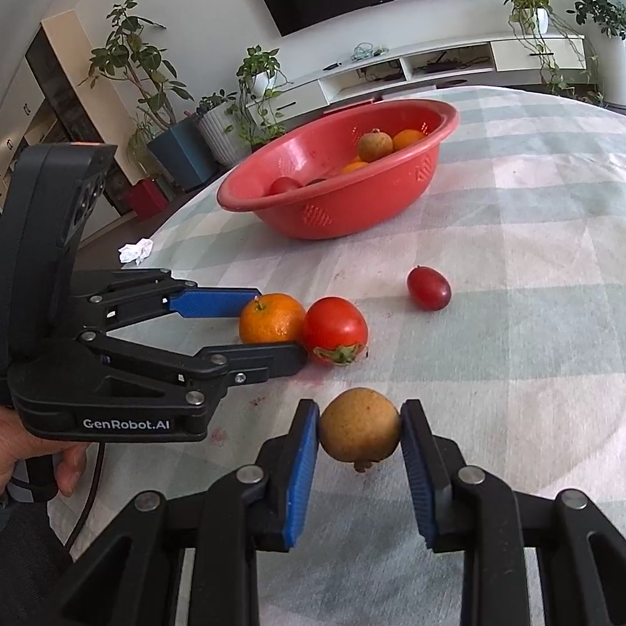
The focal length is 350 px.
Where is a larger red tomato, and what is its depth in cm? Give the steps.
Pixel: (336, 333)
Edges: (302, 324), (367, 336)
Size in pixels = √((367 − 302)² + (336 − 324)²) = 66 px
Actual size ≈ 3.1 cm
Distance from the camera = focal length × actual size ÷ size in pixels = 350 × 3.1 ÷ 66 = 16.4 cm
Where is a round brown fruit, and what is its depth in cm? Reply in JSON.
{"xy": [361, 425], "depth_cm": 10.7}
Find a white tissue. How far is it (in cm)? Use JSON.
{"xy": [134, 251], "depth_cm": 36.5}
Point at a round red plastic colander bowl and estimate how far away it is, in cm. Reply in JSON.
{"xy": [358, 200], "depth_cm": 20.0}
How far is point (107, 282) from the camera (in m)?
0.162
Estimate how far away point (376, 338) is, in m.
0.175
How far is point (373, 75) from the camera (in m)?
1.796
